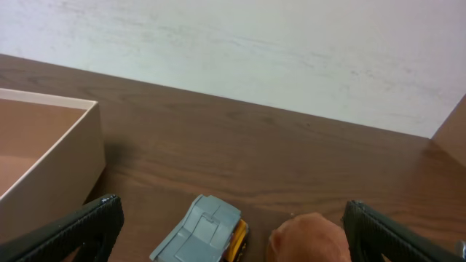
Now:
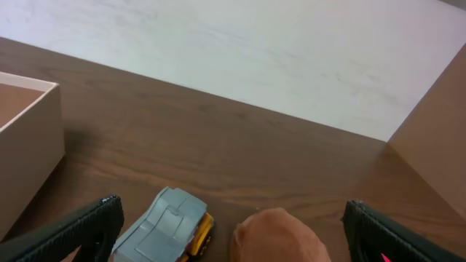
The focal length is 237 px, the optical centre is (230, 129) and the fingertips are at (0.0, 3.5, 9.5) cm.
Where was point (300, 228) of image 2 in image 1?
[339, 234]
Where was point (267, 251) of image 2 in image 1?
[305, 258]
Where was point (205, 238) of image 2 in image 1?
[241, 245]
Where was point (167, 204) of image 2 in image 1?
[202, 212]
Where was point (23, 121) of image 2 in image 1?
[70, 138]
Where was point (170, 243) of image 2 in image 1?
[207, 250]
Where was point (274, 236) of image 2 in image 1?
[312, 242]
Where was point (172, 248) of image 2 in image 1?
[210, 255]
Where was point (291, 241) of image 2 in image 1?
[330, 248]
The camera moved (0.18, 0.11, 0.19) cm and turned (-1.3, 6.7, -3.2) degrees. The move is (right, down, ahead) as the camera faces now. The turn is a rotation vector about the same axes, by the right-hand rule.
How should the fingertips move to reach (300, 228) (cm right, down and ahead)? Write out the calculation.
Same point in image 1: (339, 234)
Lens distortion: small
With the camera's turn undone = (339, 234) rotated by (1.3, -6.7, 3.2) degrees = (301, 228)
Parallax in x = 301 - 300 = 1 px, too small to triangulate
Depth ~ 21.9 cm
Right of the camera = (x - centre x) * depth / focal length = (300 - 230) * 21.9 / 237 = 6.5 cm
Down from the camera = (y - centre y) * depth / focal length = (228 - 129) * 21.9 / 237 = 9.1 cm
Offset = (right, down, depth) - fingertips = (6.5, 9.1, 21.9) - (0.0, 3.5, 9.5) = (6.5, 5.6, 12.4) cm
Would the fingertips close on that exact spot? no
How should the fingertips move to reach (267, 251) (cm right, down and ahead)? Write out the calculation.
Same point in image 1: (305, 258)
Lens distortion: small
With the camera's turn undone = (305, 258) rotated by (1.3, -6.7, 3.2) degrees = (268, 251)
Parallax in x = 268 - 267 = 1 px, too small to triangulate
Depth ~ 20.1 cm
Right of the camera = (x - centre x) * depth / focal length = (267 - 230) * 20.1 / 237 = 3.1 cm
Down from the camera = (y - centre y) * depth / focal length = (251 - 129) * 20.1 / 237 = 10.3 cm
Offset = (right, down, depth) - fingertips = (3.1, 10.3, 20.1) - (0.0, 3.5, 9.5) = (3.1, 6.8, 10.6) cm
Would the fingertips close on that exact spot? no
